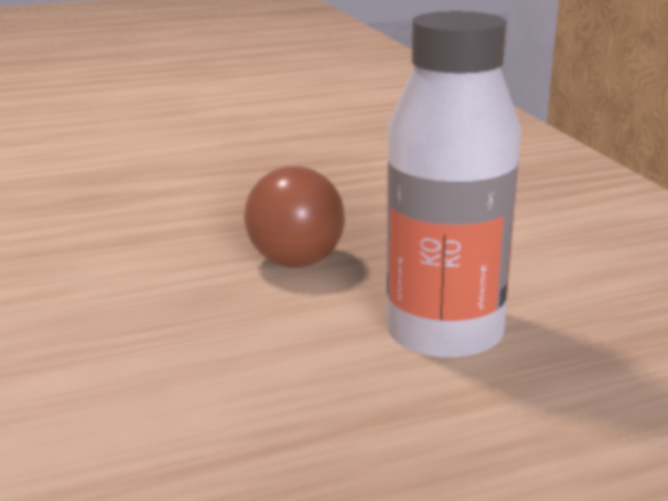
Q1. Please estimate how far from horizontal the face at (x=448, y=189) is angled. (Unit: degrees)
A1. 90

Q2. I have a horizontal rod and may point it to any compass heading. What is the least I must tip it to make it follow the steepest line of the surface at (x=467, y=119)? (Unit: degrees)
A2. 67

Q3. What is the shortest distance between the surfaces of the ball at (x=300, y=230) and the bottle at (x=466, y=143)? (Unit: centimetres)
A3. 3.8

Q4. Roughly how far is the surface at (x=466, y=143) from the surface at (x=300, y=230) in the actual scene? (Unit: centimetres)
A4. 9.8

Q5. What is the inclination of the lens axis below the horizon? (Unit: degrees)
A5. 25

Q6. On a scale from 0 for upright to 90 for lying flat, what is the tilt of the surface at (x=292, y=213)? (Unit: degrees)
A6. 27

